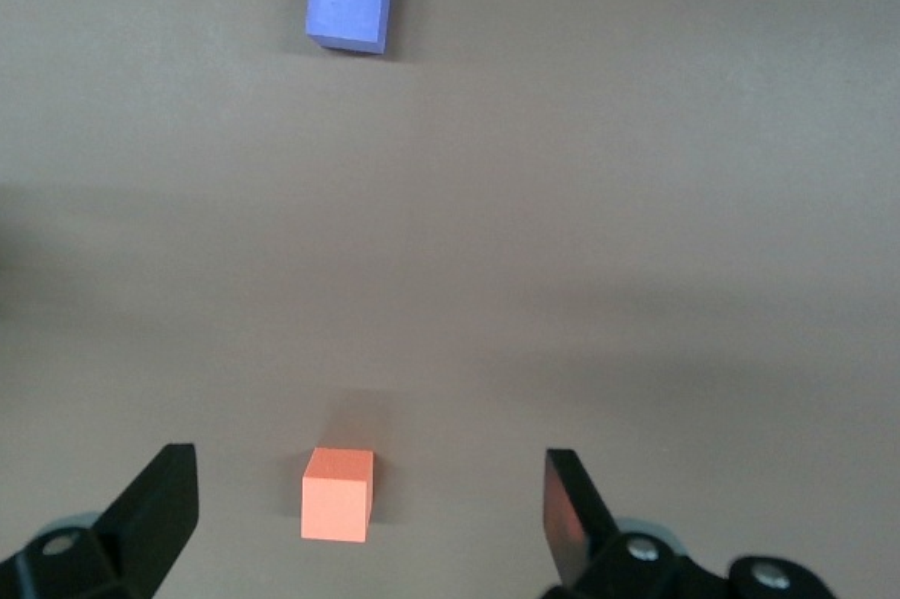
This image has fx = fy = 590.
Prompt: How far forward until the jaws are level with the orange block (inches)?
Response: 14.3

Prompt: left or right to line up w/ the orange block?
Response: left

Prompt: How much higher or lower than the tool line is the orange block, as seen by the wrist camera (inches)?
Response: down by 8.5

